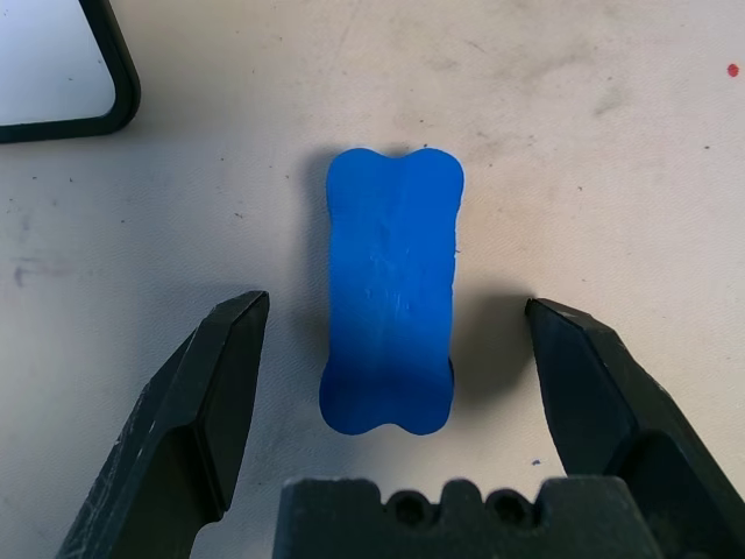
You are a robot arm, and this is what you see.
How long is the small blue eraser at (391, 309) please in inches? 2.4 inches
gripper aperture needed for the small blue eraser at (391, 309) in inches? 1.1 inches
The small blue eraser at (391, 309) is how far from the camera in inches? 4.1 inches
